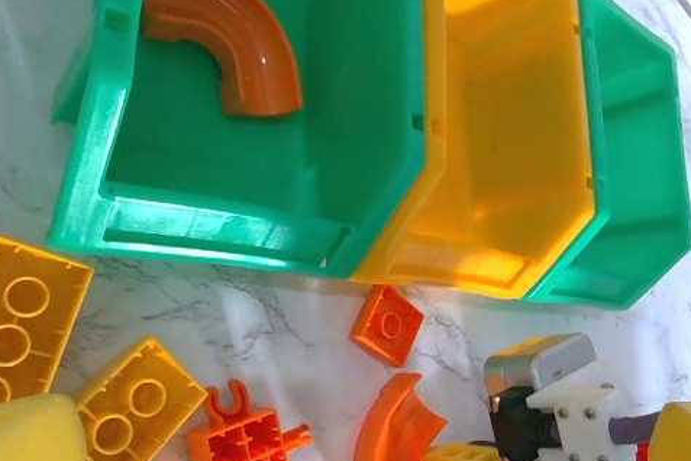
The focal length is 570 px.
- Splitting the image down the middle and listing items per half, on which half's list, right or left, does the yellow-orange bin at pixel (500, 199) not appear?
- left
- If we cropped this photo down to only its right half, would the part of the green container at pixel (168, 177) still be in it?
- no
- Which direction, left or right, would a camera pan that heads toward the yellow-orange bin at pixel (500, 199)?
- right
